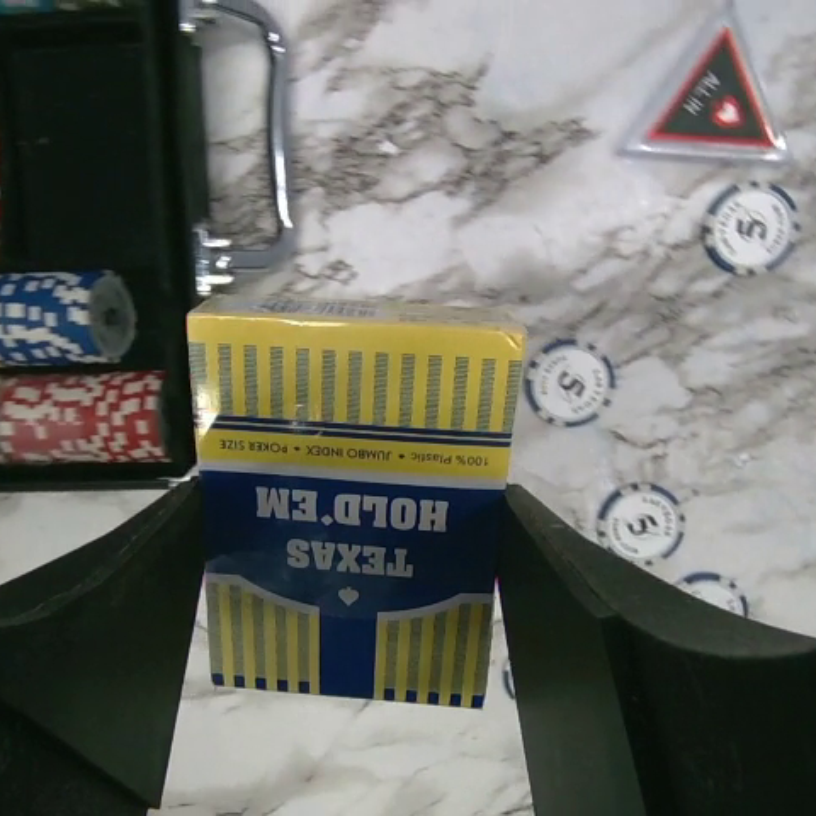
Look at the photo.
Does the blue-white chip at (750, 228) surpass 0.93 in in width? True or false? True
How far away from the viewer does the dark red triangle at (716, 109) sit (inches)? Maybe 10.9 in.
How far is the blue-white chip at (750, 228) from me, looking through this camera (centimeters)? It's 28.8 cm away.
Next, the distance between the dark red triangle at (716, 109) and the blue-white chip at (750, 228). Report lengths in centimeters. 5.2 cm
